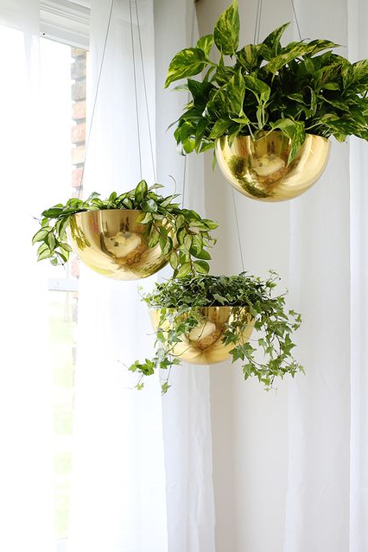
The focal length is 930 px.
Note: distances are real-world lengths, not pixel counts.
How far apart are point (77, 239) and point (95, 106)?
94cm

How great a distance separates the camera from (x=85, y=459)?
2.65 metres

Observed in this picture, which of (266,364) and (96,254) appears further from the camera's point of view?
(266,364)

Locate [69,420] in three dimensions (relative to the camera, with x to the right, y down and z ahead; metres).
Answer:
(-0.34, 0.43, 2.79)

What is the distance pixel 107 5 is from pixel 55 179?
0.54 metres

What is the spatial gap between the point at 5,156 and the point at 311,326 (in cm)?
103

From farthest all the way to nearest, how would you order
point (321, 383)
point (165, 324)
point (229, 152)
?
point (321, 383)
point (165, 324)
point (229, 152)

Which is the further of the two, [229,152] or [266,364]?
[266,364]

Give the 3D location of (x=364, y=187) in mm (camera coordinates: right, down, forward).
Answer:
(513, -252, 2650)

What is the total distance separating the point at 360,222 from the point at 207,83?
1029mm

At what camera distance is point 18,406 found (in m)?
2.41

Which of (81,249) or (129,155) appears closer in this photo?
(81,249)

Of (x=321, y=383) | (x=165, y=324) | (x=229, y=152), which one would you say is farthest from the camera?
(x=321, y=383)

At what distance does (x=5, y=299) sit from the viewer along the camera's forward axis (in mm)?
2426

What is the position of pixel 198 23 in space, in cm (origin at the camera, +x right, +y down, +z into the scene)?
(5, -87, 326)

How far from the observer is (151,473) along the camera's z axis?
2766 mm

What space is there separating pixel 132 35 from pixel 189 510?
1485 mm

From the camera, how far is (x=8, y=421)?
2390 millimetres

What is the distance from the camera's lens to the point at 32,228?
249 centimetres

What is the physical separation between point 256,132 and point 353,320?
3.57ft

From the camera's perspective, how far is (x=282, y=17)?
3005mm

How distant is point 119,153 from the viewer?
9.25 feet

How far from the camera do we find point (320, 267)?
9.13 ft
